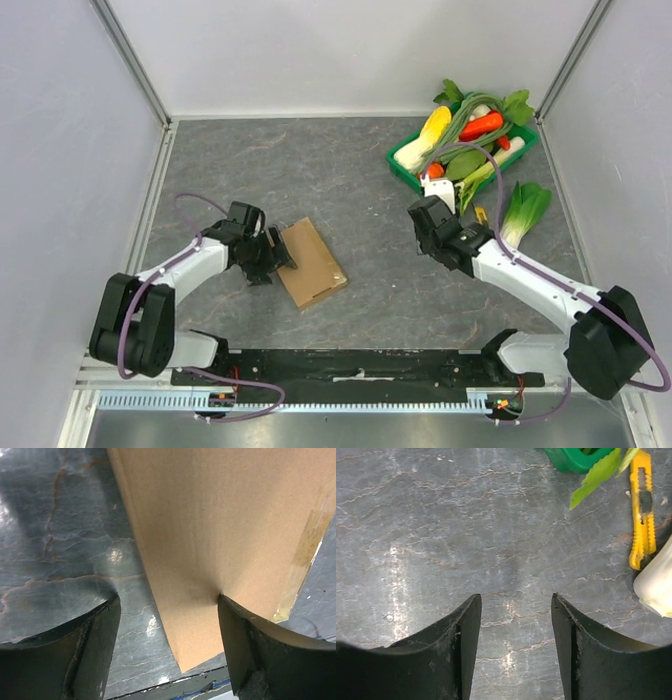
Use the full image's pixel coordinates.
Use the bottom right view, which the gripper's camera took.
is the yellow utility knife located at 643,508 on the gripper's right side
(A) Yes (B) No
A
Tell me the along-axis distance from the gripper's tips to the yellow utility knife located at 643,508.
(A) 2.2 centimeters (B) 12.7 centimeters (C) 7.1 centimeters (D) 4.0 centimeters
B
